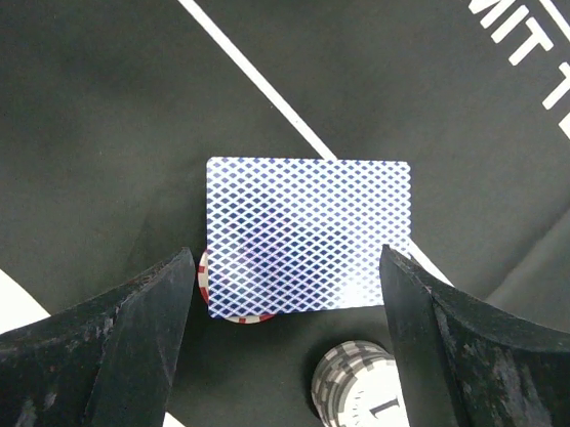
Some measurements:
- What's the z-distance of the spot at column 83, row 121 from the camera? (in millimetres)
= 157
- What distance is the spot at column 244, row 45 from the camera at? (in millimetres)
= 163
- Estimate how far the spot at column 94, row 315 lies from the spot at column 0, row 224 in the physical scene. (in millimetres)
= 94
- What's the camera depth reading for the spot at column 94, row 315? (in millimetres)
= 90
